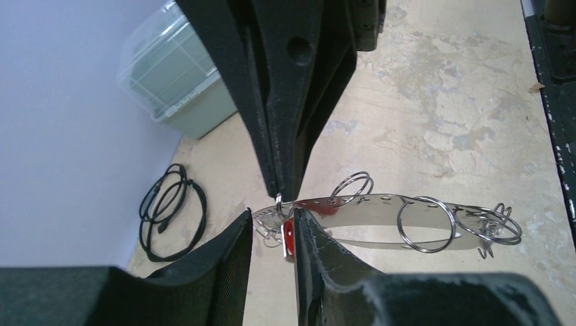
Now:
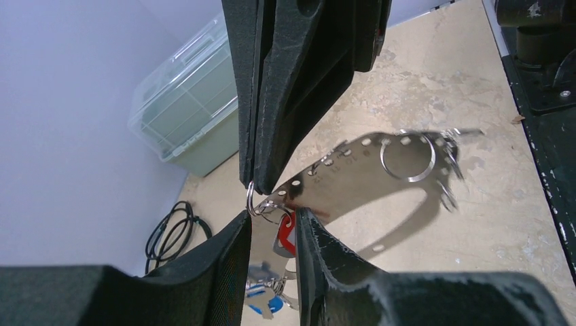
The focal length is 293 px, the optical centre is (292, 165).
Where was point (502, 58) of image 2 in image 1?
[526, 18]
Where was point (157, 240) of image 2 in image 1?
[150, 203]
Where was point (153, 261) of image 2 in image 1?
[146, 223]
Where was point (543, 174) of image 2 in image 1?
[557, 147]
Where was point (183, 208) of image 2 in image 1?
[177, 170]
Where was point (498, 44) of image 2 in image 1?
[523, 2]
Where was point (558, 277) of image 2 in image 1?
[562, 255]
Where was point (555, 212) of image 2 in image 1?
[567, 188]
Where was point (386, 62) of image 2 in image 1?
[396, 21]
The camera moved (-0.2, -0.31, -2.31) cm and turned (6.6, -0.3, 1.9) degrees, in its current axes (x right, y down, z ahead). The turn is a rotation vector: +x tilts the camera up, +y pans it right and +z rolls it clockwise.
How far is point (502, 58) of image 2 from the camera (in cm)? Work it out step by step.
Match in image 1: (526, 18)
Lens distortion: small
Corrected for the turn = (526, 18) rotated by (-6.6, 0.3, -1.9) degrees = (512, 50)
Parallax in x = 512 - 502 = 10 px
Pixels from centre = 512 - 292 = 220 px
Depth = (focal length * move right - pixels from centre * move ahead) / parallax = (293 * (-0.2) - 220 * (-2.31)) / 10 = (-58.6 - (-508.2)) / 10 = 449.6 / 10 = 45.0 cm
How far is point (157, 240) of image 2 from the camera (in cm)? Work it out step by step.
Match in image 1: (150, 203)
Lens distortion: small
Corrected for the turn = (150, 203) rotated by (-6.6, 0.3, -1.9) degrees = (151, 243)
Parallax in x = 151 - 157 = -6 px, too small to triangulate
Depth ~ 67.9 cm
